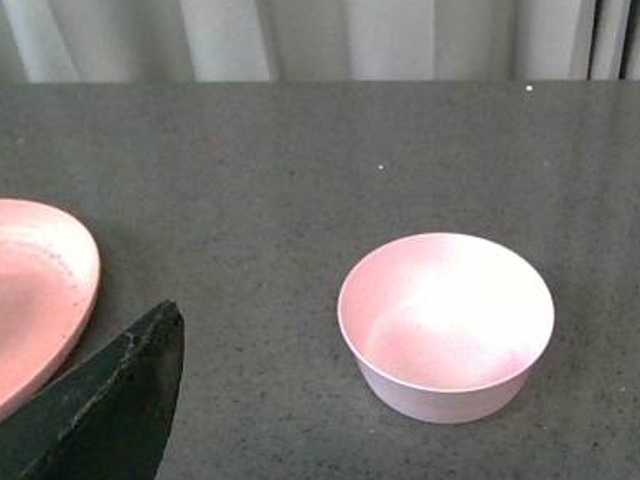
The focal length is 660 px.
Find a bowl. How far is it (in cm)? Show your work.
Location: (446, 314)
Edge pixels: (346, 276), (529, 368)
Size in pixels = sqrt((529 - 346)^2 + (368 - 276)^2) = 205 px
Actual size: about 11.8 cm
Distance from the camera = focal length * actual size / size in pixels = 660 * 11.8 / 205 = 38.0 cm
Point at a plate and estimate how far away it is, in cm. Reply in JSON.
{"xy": [17, 263], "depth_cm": 46.3}
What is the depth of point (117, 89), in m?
0.712
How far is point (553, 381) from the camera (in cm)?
38.0
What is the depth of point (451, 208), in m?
0.522
